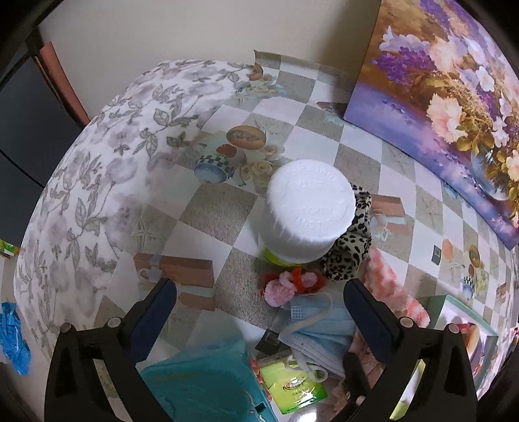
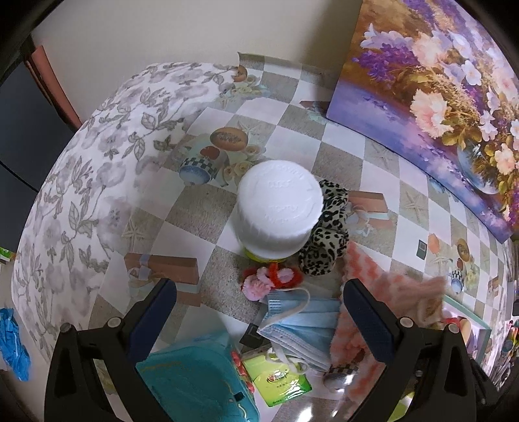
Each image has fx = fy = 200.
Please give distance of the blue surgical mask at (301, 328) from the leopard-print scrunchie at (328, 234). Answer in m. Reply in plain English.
Around 0.088 m, point to point.
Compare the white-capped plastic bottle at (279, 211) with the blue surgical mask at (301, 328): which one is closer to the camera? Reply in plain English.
Pretty sure it's the white-capped plastic bottle.
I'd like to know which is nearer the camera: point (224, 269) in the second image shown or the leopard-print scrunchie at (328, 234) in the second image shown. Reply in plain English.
The leopard-print scrunchie at (328, 234) in the second image shown is the nearer one.
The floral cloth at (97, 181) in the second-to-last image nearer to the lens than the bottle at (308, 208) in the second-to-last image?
No.
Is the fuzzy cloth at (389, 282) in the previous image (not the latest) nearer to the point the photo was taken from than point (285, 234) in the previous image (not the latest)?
No.
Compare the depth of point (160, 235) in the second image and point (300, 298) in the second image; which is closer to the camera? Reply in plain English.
Going with point (300, 298) in the second image.
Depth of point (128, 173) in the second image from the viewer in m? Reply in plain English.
Roughly 0.230 m from the viewpoint.
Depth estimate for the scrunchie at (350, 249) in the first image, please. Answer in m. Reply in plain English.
I'd estimate 0.142 m.
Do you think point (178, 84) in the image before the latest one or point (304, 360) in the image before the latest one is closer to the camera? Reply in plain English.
Point (304, 360) in the image before the latest one, I think.
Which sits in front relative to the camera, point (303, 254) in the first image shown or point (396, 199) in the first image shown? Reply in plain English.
Point (303, 254) in the first image shown is nearer.
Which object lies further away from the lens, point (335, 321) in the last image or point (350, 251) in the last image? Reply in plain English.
Farther: point (350, 251) in the last image
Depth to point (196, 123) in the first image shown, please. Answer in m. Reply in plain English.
0.253 m or so.
